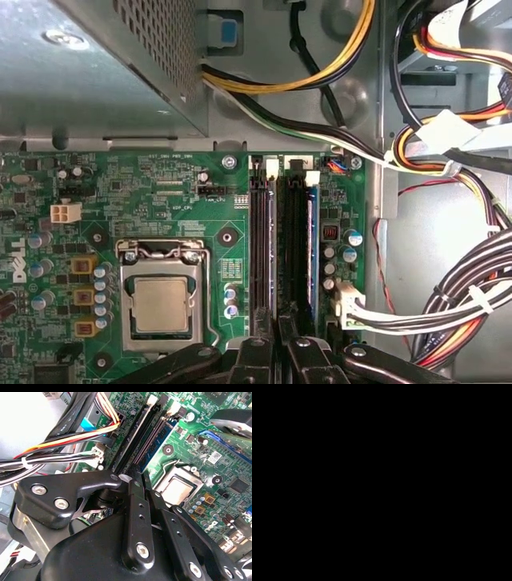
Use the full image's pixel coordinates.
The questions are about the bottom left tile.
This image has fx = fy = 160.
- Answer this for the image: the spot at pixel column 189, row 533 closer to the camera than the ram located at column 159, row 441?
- yes
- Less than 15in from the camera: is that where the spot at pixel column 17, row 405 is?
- yes
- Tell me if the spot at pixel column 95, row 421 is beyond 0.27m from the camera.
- no
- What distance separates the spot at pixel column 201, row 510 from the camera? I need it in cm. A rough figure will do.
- 20cm
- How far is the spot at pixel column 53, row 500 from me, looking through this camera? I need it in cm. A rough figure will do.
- 7cm
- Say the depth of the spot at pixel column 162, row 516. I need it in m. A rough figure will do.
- 0.10m
